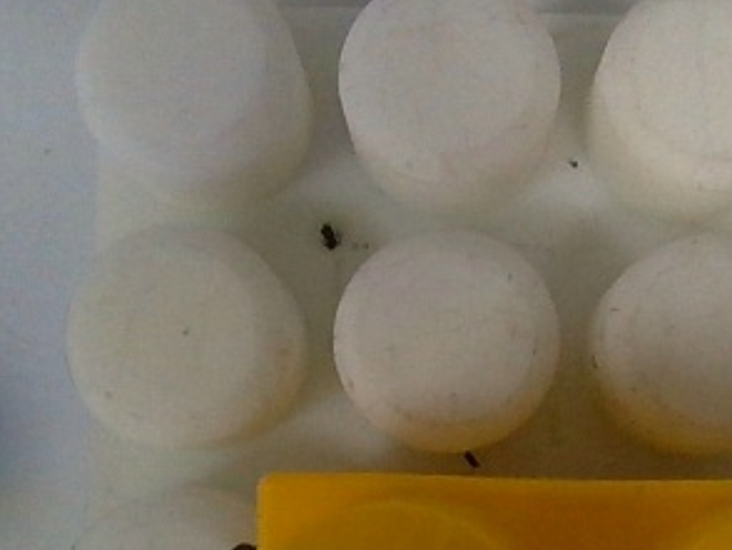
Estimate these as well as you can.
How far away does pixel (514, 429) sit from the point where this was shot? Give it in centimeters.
12 centimeters.
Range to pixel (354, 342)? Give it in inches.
5 inches.
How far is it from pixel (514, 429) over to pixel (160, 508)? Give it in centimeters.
4 centimeters.
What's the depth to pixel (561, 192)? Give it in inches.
5 inches.
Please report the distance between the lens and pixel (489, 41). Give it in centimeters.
12 centimeters.
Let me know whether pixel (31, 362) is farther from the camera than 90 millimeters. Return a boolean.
True
